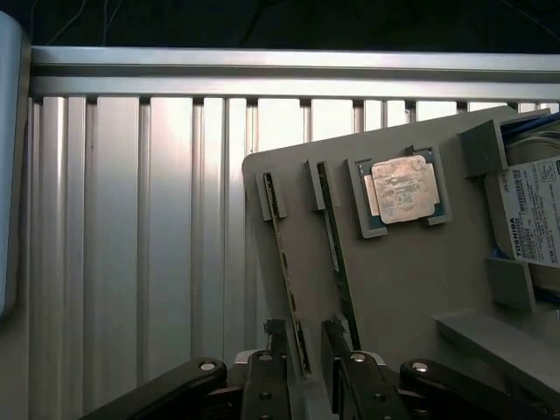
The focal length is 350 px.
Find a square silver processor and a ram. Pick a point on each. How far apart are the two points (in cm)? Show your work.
Square silver processor: pixel (402, 188), depth: about 23.6 cm
Ram: pixel (285, 262), depth: about 24.4 cm
Difference in the image plane: about 9.5 cm
Depth difference = 24.4 - 23.6 = 0.8 cm
Distance = sqrt(difference in the image plane^2 + depth difference^2) = sqrt(9.5^2 + 0.8^2) = 9.5 cm
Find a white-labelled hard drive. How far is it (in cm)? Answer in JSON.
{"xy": [535, 219], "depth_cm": 20.1}
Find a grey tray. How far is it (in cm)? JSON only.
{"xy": [412, 289], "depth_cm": 24.9}
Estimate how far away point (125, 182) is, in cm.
25.3
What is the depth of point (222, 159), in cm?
25.6
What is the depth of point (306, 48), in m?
1.069
